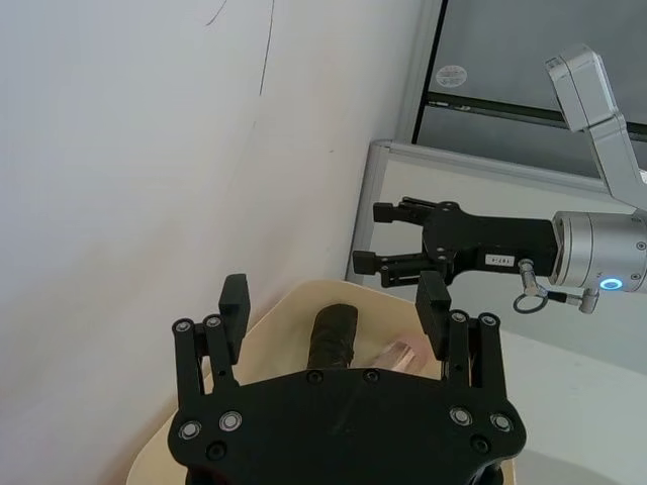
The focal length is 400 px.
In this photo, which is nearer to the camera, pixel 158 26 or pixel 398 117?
pixel 158 26

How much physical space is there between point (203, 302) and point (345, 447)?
0.260 metres

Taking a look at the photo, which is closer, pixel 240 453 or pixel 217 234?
pixel 240 453

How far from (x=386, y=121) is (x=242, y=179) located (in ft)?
1.878

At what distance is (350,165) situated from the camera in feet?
2.213

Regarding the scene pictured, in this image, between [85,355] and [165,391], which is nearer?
[85,355]

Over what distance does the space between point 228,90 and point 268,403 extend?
0.244m

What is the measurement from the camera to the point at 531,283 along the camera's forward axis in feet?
0.928

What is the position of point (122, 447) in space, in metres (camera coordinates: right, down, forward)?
(-0.143, 0.145, 0.281)

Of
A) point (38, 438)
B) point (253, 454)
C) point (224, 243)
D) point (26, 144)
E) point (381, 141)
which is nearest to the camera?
point (253, 454)

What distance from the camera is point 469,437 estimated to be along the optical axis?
11.0cm

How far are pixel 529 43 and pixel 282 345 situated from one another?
881 millimetres

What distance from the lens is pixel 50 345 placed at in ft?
0.661

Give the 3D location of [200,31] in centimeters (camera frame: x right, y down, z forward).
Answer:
(-7.6, -13.3, 24.7)

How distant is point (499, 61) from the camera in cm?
92.7

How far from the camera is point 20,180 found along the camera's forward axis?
0.168 metres

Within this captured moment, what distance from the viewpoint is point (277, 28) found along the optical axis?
0.334m

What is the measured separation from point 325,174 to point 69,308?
403 millimetres

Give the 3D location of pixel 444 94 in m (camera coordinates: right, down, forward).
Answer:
(0.303, -0.372, 0.985)

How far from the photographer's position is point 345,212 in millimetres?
722

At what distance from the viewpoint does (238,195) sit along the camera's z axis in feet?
1.159

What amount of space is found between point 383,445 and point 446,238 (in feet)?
0.686

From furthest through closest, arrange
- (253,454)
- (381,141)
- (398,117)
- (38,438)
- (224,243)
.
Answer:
(398,117) > (381,141) > (224,243) > (38,438) > (253,454)
